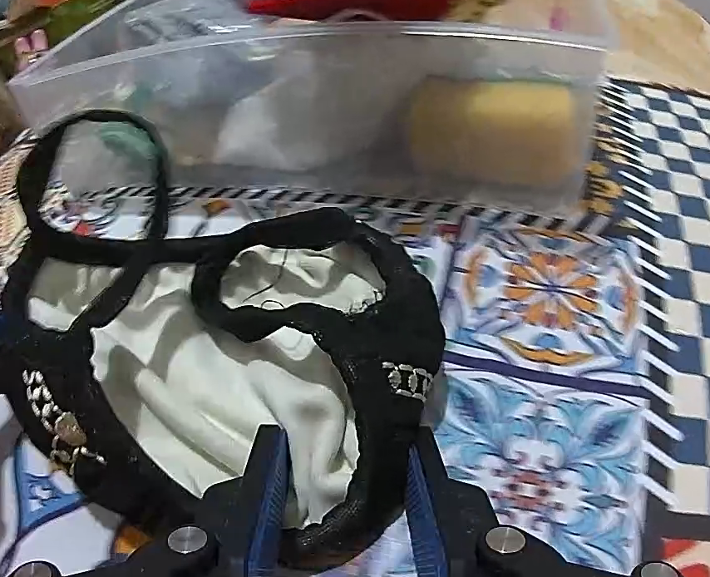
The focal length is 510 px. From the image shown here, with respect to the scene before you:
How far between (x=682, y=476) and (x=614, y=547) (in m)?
0.029

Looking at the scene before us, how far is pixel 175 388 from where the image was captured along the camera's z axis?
0.432ft

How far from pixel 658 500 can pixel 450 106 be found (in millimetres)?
132

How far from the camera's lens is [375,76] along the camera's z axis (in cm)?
15.6

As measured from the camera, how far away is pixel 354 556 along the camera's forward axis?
11.0 centimetres

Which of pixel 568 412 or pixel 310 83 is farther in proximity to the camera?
pixel 310 83

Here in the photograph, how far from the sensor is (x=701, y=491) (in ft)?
0.350

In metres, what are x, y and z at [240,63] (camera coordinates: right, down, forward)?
(-0.039, -0.079, 0.165)

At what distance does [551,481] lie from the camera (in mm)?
118

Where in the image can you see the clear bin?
(436,29)

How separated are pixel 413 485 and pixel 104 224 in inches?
7.68

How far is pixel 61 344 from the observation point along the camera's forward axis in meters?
0.111

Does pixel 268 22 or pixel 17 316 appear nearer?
pixel 17 316

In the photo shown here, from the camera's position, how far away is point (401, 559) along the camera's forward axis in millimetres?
108

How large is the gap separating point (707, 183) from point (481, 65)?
0.126 m

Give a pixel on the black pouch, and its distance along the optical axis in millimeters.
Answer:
(222, 368), 135 millimeters

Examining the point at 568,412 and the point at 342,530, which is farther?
the point at 568,412

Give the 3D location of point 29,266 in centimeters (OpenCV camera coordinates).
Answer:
(-9.4, -0.8, 12.8)

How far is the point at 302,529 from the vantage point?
0.362 feet

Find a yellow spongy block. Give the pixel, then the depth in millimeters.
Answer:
(493,130), 160 millimeters
